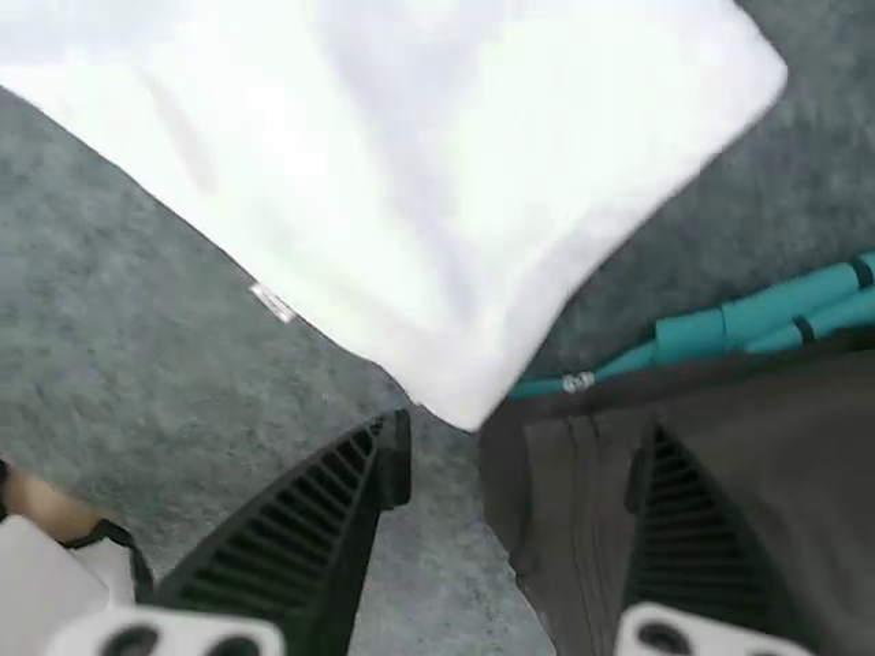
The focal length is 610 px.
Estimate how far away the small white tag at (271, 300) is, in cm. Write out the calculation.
Real span ≈ 1.6 cm
Edges: (254, 283), (291, 320)
Span in the image = √((291 − 254)² + (320 − 283)²) = 52 px
Distance = focal length × real span ÷ span in the image = 610 × 1.6 ÷ 52 = 18.8 cm
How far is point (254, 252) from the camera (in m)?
0.192
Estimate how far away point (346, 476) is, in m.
0.110
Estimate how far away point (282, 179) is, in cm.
18.3
